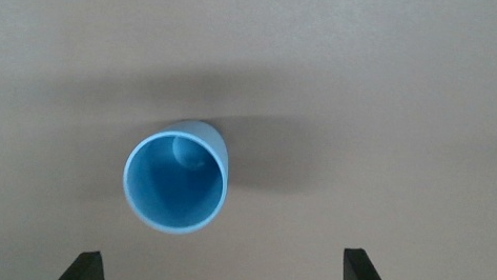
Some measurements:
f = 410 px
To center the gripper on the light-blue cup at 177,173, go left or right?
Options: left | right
left
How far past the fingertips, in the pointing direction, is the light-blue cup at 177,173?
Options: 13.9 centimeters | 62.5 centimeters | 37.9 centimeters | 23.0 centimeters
23.0 centimeters
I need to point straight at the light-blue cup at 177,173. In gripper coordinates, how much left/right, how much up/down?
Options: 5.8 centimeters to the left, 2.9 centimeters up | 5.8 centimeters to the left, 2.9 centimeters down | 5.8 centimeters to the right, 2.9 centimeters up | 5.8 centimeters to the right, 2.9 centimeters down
5.8 centimeters to the left, 2.9 centimeters down
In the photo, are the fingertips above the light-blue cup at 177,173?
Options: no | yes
no
